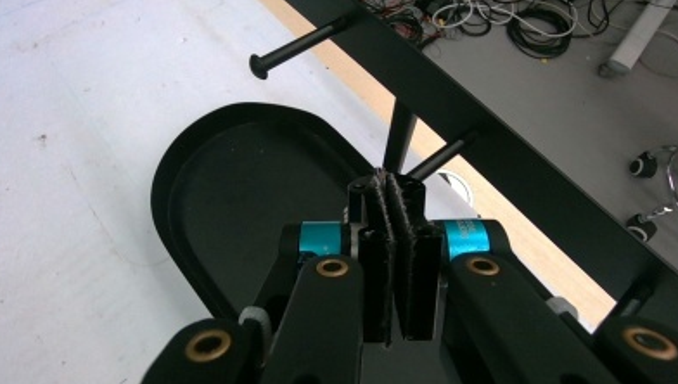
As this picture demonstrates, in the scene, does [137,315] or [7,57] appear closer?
[137,315]

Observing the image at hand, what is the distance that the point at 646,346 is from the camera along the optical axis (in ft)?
0.178

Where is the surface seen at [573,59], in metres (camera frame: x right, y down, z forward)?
(0.836, -0.472, 1.321)

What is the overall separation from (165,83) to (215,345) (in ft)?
1.178

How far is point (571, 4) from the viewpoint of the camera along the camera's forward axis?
4.598 ft

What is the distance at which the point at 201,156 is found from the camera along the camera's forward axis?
32.4 cm

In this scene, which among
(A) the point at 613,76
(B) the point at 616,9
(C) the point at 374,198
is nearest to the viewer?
(C) the point at 374,198

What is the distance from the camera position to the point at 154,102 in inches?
13.78

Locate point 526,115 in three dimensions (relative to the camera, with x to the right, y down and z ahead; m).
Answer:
(0.620, -0.254, 1.229)

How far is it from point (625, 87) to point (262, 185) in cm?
147.1

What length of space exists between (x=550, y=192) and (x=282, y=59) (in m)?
0.098

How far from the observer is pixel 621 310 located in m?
0.106

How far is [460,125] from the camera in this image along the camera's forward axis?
0.417 feet

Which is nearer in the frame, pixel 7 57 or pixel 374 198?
pixel 374 198

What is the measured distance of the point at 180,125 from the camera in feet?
1.118

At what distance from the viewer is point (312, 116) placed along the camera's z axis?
0.312 meters

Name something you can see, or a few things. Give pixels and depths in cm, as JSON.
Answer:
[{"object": "black stand", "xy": [495, 151], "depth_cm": 12.1}]

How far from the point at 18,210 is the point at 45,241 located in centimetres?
4.0
